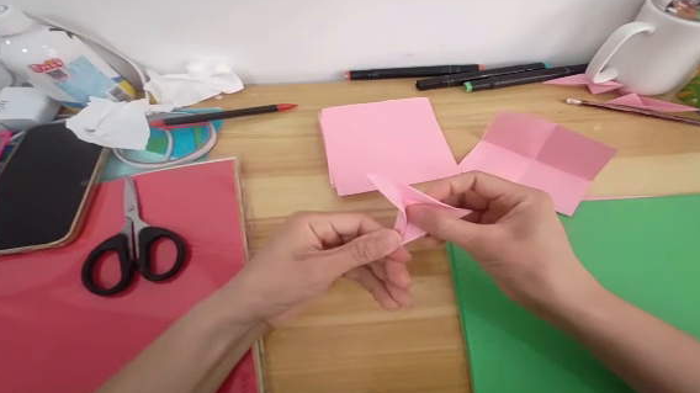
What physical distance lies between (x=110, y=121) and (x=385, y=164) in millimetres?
257

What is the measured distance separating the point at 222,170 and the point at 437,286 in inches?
8.55

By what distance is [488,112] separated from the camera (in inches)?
14.57

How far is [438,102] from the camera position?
384 millimetres

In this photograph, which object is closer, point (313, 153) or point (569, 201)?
point (569, 201)

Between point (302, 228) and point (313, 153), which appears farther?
point (313, 153)

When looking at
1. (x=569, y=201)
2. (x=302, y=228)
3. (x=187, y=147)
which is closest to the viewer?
(x=302, y=228)

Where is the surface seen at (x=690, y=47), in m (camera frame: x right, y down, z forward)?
(0.300, -0.171, 0.288)

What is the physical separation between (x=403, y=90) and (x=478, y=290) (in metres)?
0.26

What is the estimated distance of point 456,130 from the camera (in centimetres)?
36.3

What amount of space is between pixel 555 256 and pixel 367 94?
0.944 ft

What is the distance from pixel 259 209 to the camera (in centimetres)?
34.8

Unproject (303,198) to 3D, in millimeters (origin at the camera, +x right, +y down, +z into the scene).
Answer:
(-38, 1, 350)

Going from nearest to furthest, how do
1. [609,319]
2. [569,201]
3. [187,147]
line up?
[609,319], [569,201], [187,147]

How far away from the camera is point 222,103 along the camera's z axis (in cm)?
41.1

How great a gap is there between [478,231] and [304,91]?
296mm

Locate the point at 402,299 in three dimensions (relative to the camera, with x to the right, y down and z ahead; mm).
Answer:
(32, 77, 246)

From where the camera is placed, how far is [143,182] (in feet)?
1.16

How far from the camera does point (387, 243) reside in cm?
24.1

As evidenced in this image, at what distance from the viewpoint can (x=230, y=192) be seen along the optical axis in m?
0.35

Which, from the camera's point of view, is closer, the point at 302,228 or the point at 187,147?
the point at 302,228

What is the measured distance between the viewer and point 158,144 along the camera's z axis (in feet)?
1.28

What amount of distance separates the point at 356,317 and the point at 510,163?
204 millimetres
